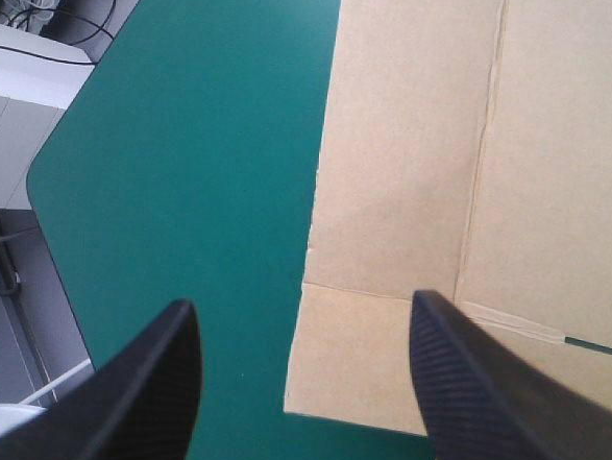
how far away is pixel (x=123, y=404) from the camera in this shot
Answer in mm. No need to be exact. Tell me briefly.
Somewhere near 77 mm.

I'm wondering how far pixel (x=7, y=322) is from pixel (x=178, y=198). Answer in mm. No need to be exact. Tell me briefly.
I get 1994 mm.

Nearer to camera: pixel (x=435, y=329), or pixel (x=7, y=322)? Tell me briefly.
It looks like pixel (x=435, y=329) is nearer.

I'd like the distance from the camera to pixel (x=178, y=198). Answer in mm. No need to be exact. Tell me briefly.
465 mm from the camera.

